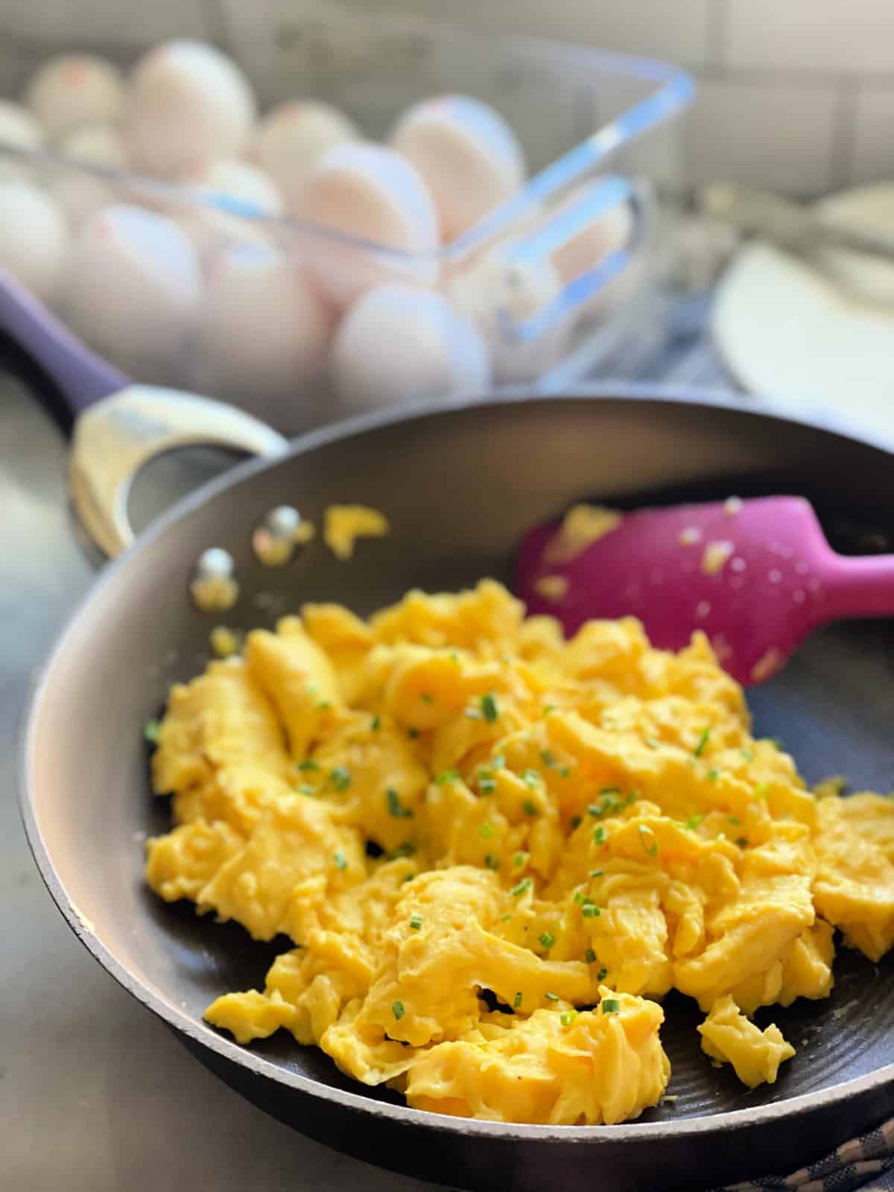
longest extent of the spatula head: 83 mm
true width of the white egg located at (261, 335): 43 mm
